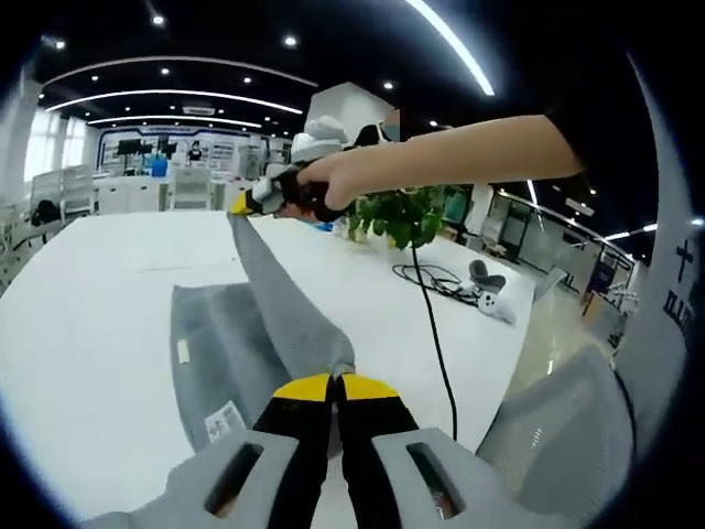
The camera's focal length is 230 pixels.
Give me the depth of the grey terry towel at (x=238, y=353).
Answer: 0.270 m.
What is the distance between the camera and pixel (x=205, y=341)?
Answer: 0.267 m.
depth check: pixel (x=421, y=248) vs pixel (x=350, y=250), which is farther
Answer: Pixel (x=421, y=248).
